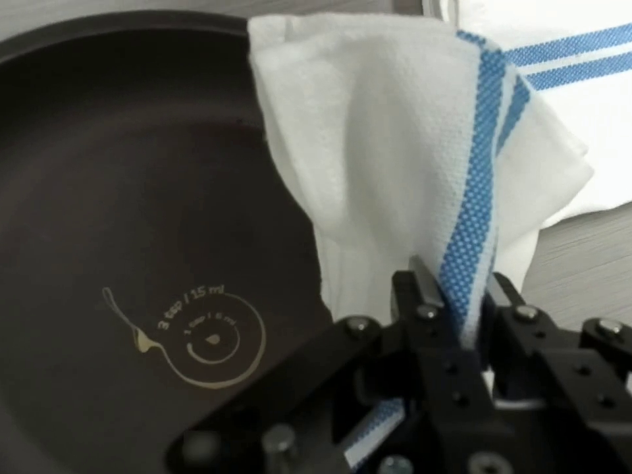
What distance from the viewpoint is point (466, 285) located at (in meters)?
0.133

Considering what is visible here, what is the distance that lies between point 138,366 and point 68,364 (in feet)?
0.115

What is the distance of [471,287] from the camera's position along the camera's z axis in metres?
0.133

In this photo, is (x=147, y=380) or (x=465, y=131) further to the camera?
(x=147, y=380)

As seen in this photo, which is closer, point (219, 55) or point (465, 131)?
point (465, 131)

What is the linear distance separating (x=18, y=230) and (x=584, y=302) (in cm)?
32.8

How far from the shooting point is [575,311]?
0.301m

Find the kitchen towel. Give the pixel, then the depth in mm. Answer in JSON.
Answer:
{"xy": [395, 151], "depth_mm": 137}

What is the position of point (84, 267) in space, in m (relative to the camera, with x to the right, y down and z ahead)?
(-0.119, 0.016, 0.261)

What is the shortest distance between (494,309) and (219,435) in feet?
0.273

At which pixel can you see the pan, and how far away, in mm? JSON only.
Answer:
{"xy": [126, 224], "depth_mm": 257}

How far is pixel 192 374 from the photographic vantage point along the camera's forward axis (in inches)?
11.09

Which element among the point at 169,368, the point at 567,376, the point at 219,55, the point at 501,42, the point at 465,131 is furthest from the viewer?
the point at 169,368

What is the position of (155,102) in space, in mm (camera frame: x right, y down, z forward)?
(-75, -63, 235)

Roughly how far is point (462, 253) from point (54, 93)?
18.5 centimetres

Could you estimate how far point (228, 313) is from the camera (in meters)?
0.275

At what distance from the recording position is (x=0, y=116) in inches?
8.49

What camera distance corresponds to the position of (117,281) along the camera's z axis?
0.868 ft

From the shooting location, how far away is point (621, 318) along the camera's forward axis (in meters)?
0.306
